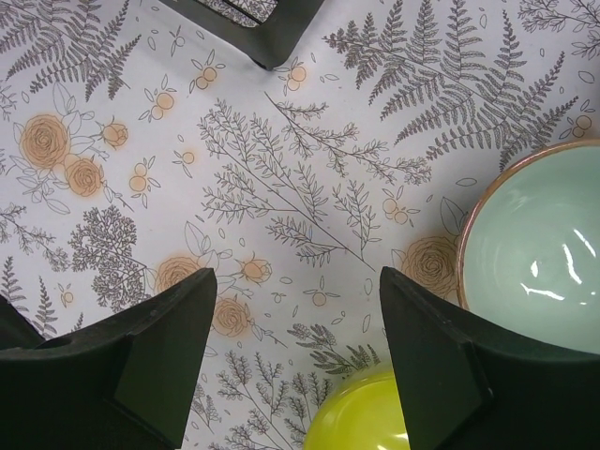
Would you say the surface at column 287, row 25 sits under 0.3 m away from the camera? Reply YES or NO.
YES
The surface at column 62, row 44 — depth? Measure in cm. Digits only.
26.1
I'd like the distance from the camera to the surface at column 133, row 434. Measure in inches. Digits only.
3.1
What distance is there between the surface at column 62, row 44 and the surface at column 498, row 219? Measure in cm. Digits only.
31.2
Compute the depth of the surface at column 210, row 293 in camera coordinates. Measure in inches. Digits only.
5.6
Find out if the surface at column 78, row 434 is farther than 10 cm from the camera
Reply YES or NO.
NO
